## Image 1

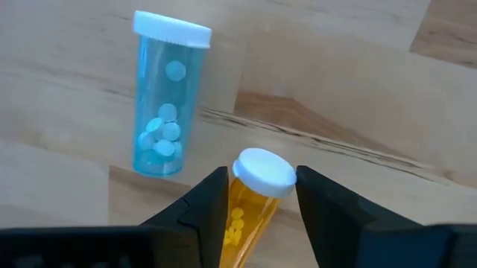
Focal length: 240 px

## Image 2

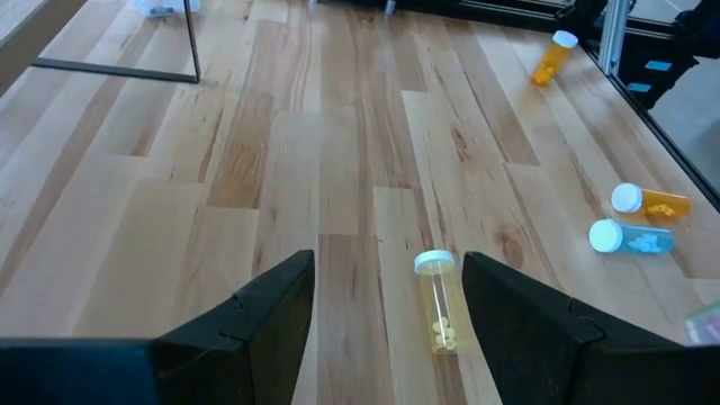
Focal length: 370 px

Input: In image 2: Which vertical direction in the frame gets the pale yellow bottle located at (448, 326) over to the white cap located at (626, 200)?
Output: Up
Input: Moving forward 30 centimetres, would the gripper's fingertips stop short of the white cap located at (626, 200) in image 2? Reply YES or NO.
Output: NO
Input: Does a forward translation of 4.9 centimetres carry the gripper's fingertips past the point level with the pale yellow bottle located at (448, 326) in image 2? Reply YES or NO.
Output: NO
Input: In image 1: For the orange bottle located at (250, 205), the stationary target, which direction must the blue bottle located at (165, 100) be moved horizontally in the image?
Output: Right
